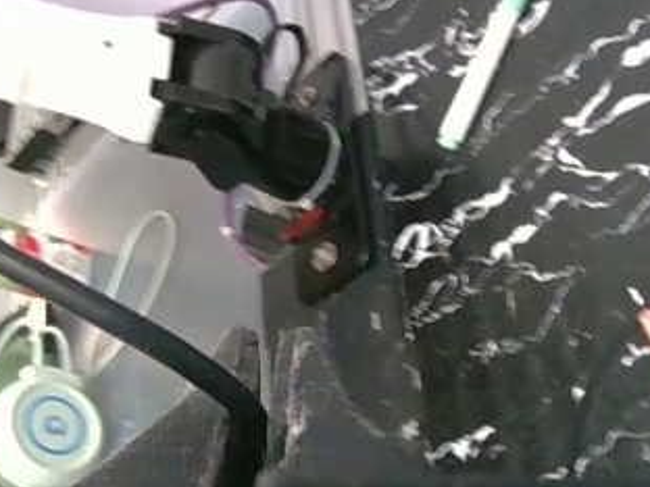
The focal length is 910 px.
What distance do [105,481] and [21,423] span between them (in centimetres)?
69.6

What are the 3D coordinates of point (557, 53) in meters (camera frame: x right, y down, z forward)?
(0.132, -0.109, 0.514)

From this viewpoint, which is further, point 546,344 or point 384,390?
point 384,390

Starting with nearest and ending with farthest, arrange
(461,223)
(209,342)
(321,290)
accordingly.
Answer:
(461,223), (321,290), (209,342)

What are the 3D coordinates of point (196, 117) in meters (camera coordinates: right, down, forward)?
(-0.077, -0.076, 0.543)

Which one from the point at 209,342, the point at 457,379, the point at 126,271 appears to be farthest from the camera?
the point at 126,271

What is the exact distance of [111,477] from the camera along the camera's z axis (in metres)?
0.084

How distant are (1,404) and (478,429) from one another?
0.435 metres

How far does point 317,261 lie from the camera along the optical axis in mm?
616

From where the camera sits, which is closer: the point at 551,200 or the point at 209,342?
the point at 551,200

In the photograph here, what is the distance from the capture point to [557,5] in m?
0.527

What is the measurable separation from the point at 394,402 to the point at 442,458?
0.178 feet

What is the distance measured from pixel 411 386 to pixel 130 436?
0.319 metres

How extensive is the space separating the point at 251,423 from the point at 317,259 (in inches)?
20.07

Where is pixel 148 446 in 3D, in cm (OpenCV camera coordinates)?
(-1.8, 2.1, 9.3)

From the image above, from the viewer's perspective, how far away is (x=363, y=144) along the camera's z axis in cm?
62.6

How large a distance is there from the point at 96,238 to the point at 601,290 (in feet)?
2.034

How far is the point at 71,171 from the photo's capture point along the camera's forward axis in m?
1.063

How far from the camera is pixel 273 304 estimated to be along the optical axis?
0.649 metres

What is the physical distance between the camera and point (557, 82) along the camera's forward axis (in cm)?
50.6

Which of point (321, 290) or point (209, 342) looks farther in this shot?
point (209, 342)

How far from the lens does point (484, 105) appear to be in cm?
54.7

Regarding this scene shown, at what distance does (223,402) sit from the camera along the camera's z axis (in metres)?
0.105
